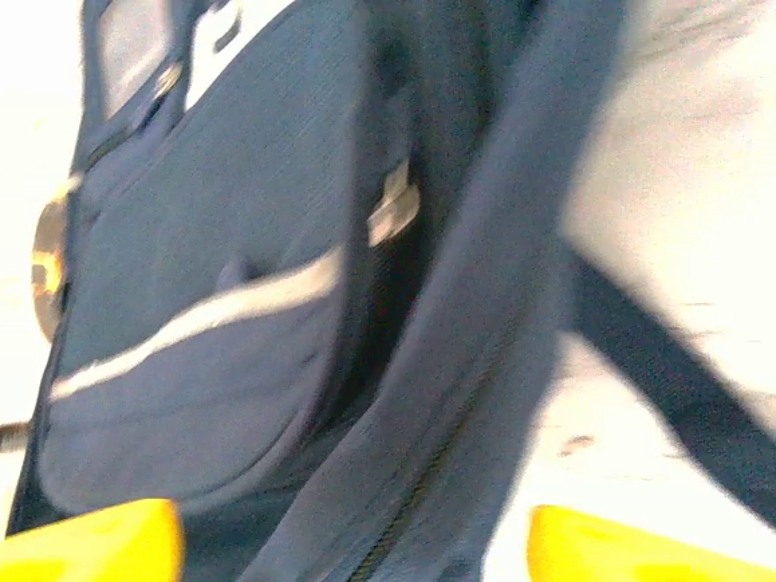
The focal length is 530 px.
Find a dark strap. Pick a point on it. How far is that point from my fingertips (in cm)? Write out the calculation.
Where the fingertips would meet: at (350, 529), depth ≈ 9.3 cm
Dark strap: at (669, 389), depth ≈ 17.5 cm
Ahead = object depth - fingertip depth = 17.5 - 9.3 = 8.2 cm
Right of the fingertips ≈ 10.7 cm
Down from the fingertips ≈ -1.5 cm
Straight-line distance = √(ahead² + right² + down²) = √(8.2² + 10.7² + (-1.5)²) = 13.6 cm
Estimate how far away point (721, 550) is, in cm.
16.6
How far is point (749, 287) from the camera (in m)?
0.160
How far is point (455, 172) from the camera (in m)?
0.154
